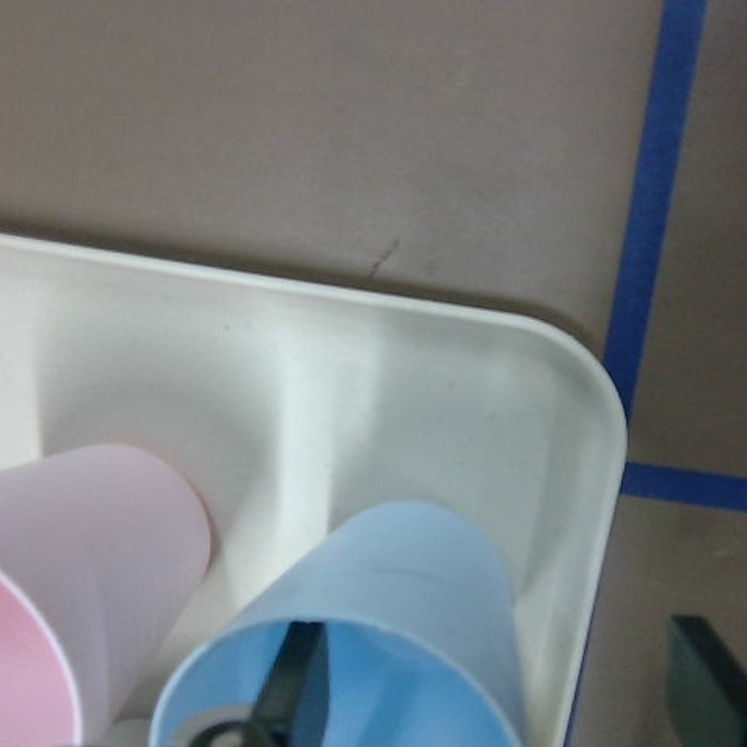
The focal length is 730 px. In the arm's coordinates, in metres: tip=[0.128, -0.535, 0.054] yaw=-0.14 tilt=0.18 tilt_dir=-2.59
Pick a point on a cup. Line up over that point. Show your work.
Cup: pixel (74, 553)
Going straight down, the gripper lands at: (502, 640)
Offset right in the picture ≈ -0.092 m
Offset up in the picture ≈ 0.021 m
Picture right, in the arm's axes = (cos(yaw), sin(yaw)) = (cos(-0.14), sin(-0.14)) = (0.990, -0.140)
Picture up, in the arm's axes = (-sin(yaw), cos(yaw)) = (0.140, 0.990)
Move = offset right × picture right + offset up × picture up = -0.092 × (0.990, -0.140) + 0.021 × (0.140, 0.990) = (-0.088, 0.034) m
Goal = tip + move = (0.128, -0.535) + (-0.088, 0.034) = (0.040, -0.501) m
Length of the move = √((-0.088)² + 0.034²) = 0.094 m
Lined up to begin with (within 0.02 m)? 0.094 ≥ 0.02, so no
